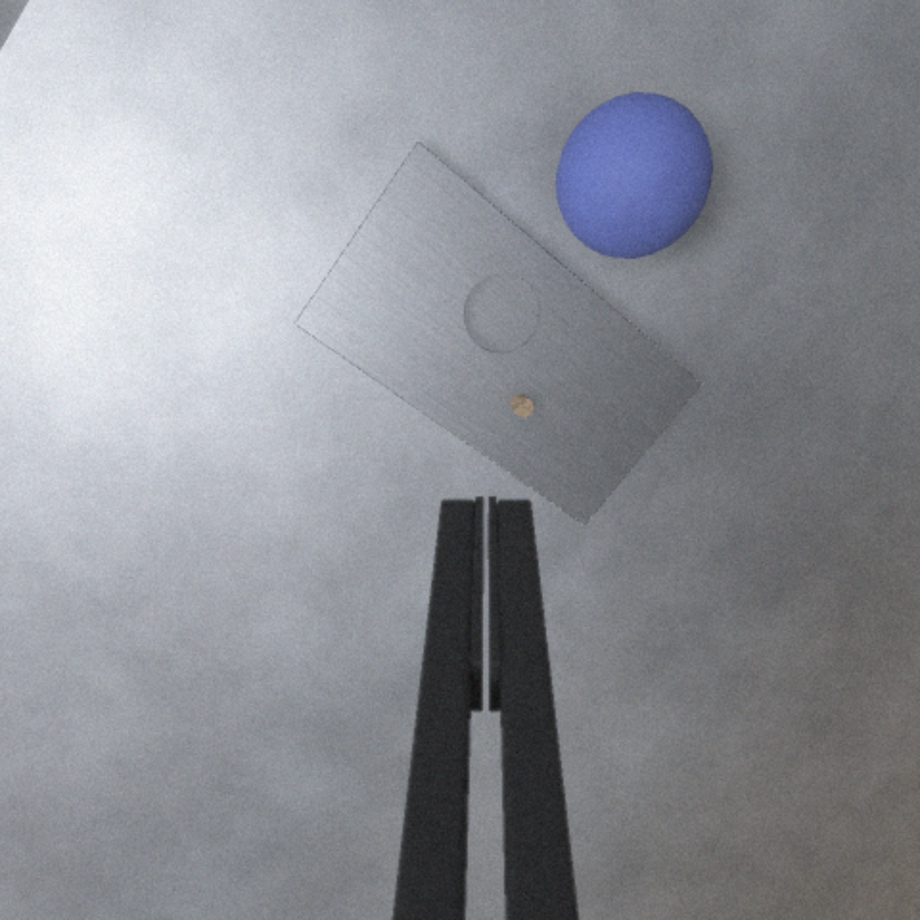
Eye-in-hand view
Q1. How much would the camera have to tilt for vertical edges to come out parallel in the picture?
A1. 70 deg

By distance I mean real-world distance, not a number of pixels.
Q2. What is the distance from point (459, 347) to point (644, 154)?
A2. 10 cm

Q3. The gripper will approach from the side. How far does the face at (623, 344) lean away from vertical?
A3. 90 deg

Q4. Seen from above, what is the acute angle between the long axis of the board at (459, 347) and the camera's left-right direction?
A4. 37 deg

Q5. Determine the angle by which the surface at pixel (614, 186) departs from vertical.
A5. 55 deg

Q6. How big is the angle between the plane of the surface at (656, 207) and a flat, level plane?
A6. 24 deg

